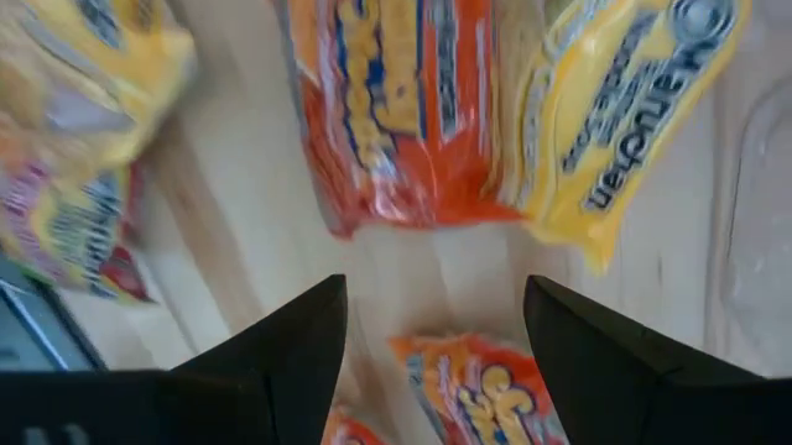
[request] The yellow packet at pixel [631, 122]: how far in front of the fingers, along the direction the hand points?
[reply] ~0.081 metres
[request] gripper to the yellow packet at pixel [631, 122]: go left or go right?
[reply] right
